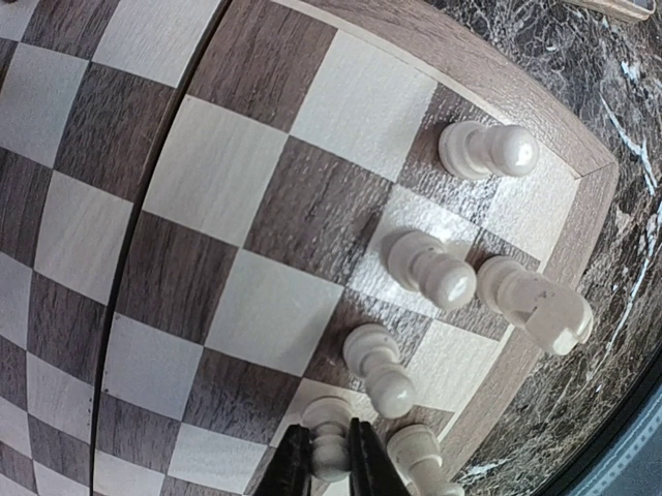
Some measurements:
Depth-wise, of the spot at pixel (247, 410) and the spot at pixel (355, 53), the nearer is the spot at pixel (355, 53).
The spot at pixel (333, 378) lies at roughly 10.2 cm from the camera.
The camera is separated from the spot at pixel (293, 260) by 9.1 cm.
In this image, the depth of the spot at pixel (336, 268) is roughly 9.3 cm.
By my estimate, the spot at pixel (427, 137) is 8.8 cm from the camera.
